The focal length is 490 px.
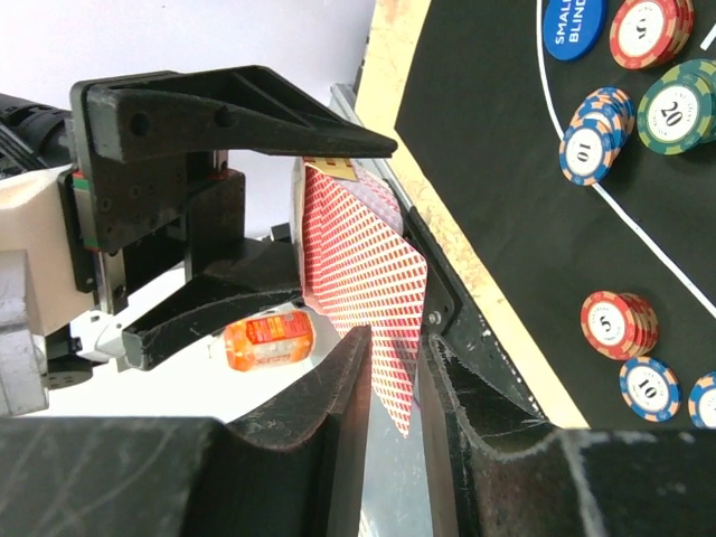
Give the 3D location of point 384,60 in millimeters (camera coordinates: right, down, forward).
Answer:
(31, -234, 549)

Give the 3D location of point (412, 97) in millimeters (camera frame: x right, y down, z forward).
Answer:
(57, -177, 503)

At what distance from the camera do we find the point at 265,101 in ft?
0.719

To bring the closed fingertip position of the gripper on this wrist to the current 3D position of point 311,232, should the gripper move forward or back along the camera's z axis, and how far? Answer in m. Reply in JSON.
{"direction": "forward", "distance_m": 0.071}

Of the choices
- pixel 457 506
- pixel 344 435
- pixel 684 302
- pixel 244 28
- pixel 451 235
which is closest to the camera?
pixel 457 506

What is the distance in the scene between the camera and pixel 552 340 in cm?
35.8

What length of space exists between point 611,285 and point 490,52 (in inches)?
8.25

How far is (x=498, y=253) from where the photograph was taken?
405 millimetres

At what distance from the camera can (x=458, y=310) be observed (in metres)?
0.465

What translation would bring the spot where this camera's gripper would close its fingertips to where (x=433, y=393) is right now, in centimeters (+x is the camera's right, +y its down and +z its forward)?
(0.5, -0.4, -5.5)

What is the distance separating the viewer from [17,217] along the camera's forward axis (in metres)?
0.164

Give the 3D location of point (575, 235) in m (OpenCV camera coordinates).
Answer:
(0.150, -0.023, 0.324)

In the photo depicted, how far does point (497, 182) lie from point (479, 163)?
0.099 feet

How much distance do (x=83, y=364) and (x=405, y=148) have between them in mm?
384

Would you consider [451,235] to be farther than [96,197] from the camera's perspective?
Yes

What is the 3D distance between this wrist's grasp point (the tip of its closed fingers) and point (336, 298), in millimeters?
62

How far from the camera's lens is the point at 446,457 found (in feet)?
0.212

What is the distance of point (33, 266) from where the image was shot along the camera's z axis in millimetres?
174

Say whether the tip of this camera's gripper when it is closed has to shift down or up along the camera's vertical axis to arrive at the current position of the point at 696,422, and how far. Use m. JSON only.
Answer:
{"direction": "down", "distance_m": 0.055}

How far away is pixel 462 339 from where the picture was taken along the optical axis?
1.525 feet

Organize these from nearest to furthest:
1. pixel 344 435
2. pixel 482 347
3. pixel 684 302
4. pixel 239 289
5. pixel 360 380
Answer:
pixel 344 435 < pixel 360 380 < pixel 239 289 < pixel 684 302 < pixel 482 347

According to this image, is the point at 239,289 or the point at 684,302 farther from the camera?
the point at 684,302

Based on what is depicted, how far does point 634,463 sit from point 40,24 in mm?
666

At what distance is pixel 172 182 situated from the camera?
8.30 inches

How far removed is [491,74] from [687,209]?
196 mm

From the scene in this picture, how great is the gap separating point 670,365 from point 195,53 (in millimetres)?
595

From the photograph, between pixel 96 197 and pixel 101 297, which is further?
pixel 101 297
